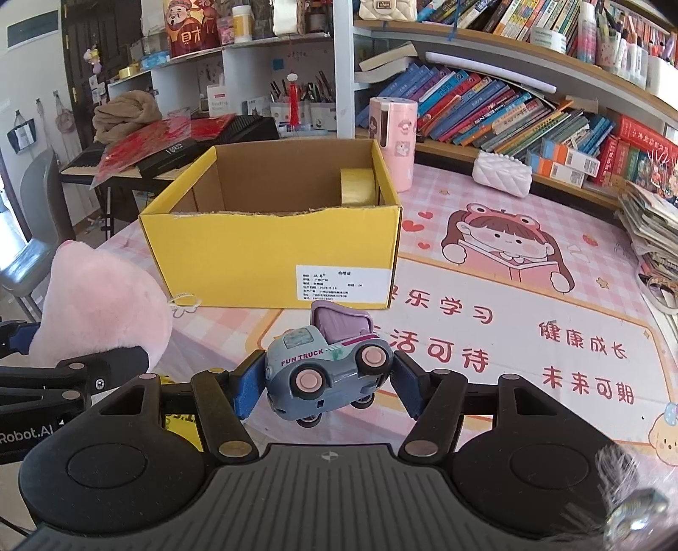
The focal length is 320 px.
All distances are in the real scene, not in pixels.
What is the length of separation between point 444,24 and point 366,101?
294mm

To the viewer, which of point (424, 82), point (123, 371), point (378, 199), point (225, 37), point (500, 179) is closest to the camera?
point (123, 371)

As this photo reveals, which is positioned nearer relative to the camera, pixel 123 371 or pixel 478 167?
pixel 123 371

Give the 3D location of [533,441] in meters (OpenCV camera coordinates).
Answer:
(0.044, 0.034, 0.051)

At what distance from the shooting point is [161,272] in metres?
0.296

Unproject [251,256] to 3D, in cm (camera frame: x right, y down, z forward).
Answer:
(-6.9, -2.3, 27.8)

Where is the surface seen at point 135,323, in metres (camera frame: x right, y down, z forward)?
(-0.092, 0.020, 0.131)

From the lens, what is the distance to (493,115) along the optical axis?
578mm

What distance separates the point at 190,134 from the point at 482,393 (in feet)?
2.856

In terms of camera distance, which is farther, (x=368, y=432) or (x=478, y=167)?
(x=478, y=167)

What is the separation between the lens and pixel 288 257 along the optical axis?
27.8 centimetres

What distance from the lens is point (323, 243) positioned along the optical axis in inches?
10.53

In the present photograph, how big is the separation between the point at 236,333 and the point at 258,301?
0.040m

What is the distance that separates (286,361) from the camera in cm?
11.9

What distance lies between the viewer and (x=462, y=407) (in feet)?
0.241

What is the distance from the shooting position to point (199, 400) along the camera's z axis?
0.075 meters

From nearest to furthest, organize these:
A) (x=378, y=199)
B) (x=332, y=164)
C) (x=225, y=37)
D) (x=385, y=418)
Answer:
(x=385, y=418), (x=378, y=199), (x=332, y=164), (x=225, y=37)

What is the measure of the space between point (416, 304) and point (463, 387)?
24.6 cm

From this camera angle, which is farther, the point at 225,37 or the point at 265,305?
the point at 225,37

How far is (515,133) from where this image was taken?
57.9 centimetres

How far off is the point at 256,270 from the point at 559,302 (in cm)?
35.7

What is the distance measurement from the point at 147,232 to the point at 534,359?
397 millimetres

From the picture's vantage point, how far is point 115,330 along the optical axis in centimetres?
12.3
